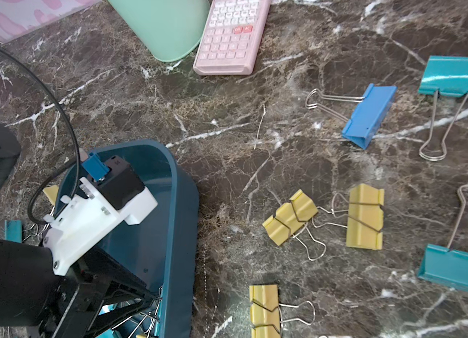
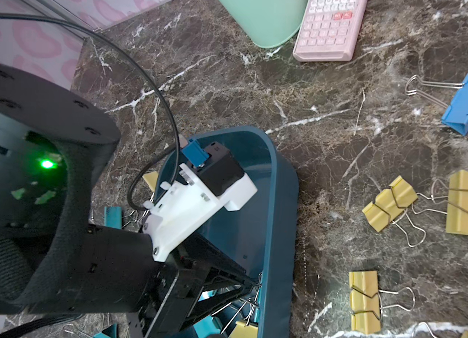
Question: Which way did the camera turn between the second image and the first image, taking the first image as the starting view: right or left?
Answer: Left.

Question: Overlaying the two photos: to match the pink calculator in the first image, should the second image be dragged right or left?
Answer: Left.

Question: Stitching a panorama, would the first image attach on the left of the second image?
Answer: No.

